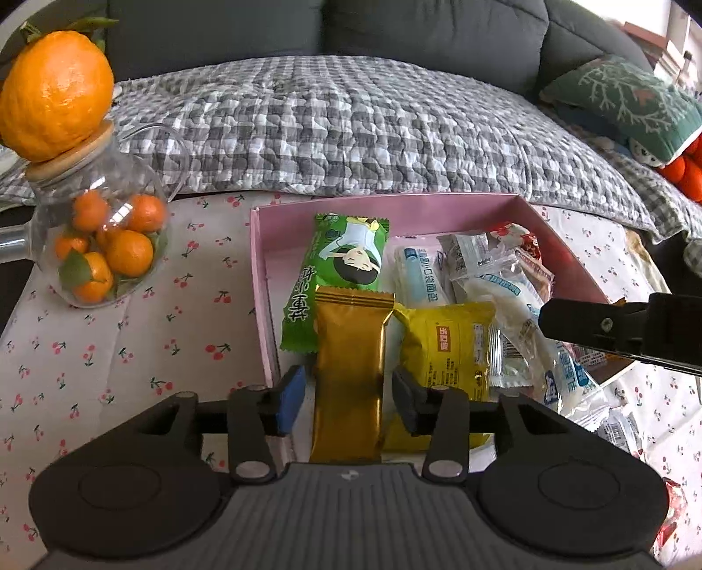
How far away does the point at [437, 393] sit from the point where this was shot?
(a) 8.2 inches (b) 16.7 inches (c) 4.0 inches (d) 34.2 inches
c
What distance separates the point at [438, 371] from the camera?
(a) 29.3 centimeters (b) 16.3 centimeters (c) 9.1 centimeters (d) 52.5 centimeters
b
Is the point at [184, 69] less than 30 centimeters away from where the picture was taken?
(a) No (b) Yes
a
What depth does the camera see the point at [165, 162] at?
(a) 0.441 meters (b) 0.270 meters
b
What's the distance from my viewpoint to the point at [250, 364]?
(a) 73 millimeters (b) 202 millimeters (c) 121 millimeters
b
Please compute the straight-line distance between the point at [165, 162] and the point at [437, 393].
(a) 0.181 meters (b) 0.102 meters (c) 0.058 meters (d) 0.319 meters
d
